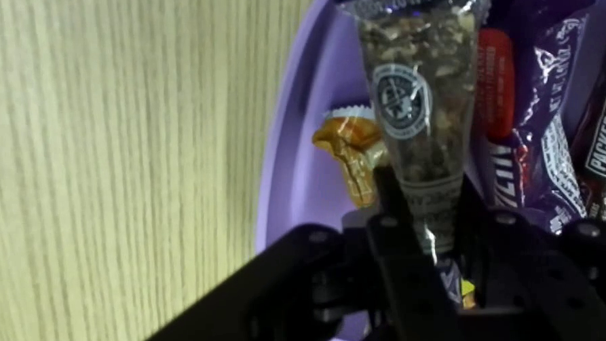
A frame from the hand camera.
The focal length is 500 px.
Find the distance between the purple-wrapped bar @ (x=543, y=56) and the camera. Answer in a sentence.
The depth of the purple-wrapped bar @ (x=543, y=56) is 0.149 meters.
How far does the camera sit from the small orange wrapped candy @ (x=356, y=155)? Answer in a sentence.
The camera is separated from the small orange wrapped candy @ (x=356, y=155) by 0.176 meters.
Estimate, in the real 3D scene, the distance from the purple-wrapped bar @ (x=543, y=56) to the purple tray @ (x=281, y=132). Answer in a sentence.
From the purple-wrapped bar @ (x=543, y=56) to the purple tray @ (x=281, y=132) it is 0.086 meters.
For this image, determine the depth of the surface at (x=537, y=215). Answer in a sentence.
From the look of it, the surface at (x=537, y=215) is 0.182 meters from the camera.
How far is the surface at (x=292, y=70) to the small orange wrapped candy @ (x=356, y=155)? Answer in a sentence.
The actual distance between the surface at (x=292, y=70) and the small orange wrapped candy @ (x=356, y=155) is close to 0.042 meters.
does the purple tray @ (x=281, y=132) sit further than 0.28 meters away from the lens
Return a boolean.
false
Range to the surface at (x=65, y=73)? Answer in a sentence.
Relative to the camera, the surface at (x=65, y=73) sits at a depth of 0.174 meters.
